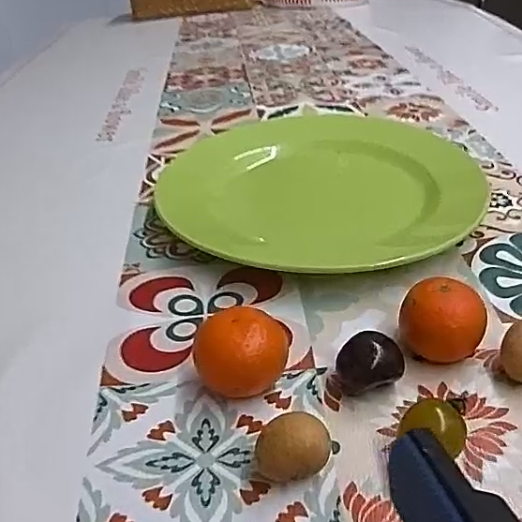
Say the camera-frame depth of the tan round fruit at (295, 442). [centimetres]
19.5cm
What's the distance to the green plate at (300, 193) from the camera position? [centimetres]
37.9cm
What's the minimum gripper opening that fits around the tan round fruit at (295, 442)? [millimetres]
28mm
